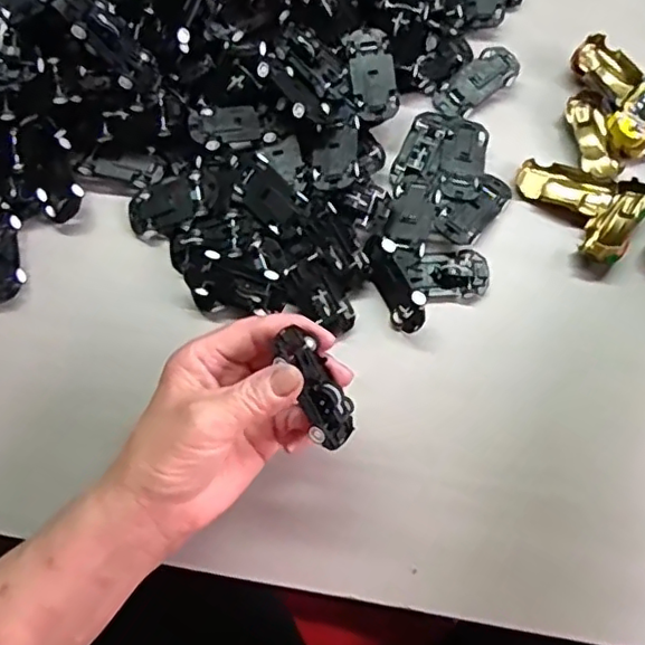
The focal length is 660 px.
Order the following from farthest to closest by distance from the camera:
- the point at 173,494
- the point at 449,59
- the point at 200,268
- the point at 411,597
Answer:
the point at 449,59 → the point at 200,268 → the point at 411,597 → the point at 173,494

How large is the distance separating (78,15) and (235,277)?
0.593 ft

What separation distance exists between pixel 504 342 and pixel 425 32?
217mm

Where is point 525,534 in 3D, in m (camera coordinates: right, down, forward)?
(0.116, 0.121, 0.382)

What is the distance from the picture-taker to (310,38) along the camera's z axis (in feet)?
1.456

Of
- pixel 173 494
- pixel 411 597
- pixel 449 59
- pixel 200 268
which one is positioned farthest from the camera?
pixel 449 59

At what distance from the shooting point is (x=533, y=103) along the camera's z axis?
1.523 feet

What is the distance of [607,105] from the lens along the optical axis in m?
0.447

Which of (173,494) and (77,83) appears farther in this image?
(77,83)

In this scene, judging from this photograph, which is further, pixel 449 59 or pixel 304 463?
pixel 449 59

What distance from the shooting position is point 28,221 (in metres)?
0.449

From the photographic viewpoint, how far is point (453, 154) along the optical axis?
1.442ft

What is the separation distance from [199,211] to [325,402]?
170mm

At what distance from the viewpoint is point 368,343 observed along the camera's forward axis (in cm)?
41.9

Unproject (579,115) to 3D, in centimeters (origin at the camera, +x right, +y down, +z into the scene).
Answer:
(18.1, -14.5, 44.9)

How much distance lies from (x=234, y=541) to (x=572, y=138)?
1.139 ft

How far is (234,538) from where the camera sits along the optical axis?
1.264ft

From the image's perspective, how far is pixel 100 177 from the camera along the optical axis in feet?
1.489

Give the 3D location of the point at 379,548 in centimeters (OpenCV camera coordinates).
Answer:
(3.3, 12.8, 38.6)

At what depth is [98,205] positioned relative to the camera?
0.450 metres

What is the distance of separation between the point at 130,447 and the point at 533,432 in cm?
23.1

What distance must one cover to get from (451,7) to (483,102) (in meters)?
0.076

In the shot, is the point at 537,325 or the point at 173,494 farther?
the point at 537,325
